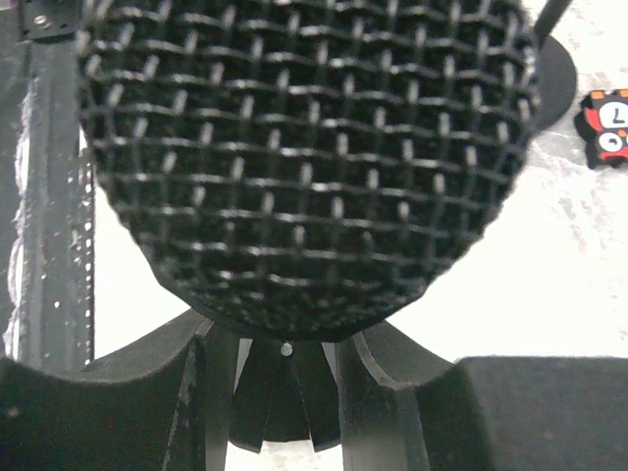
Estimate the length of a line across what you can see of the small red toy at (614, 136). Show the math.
True span: about 6.8 cm
Edges: (611, 92), (617, 166)
Span in pixels = sqrt((617 - 611)^2 + (166 - 92)^2) = 74 px
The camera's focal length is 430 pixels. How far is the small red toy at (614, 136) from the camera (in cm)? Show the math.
Distance = focal length * true span / span in pixels = 430 * 6.8 / 74 = 39.5 cm
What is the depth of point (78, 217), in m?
0.393
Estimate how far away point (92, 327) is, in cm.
36.6
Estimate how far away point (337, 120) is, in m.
0.056
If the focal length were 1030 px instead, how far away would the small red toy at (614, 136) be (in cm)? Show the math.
Distance = focal length * true span / span in pixels = 1030 * 6.8 / 74 = 94.6 cm
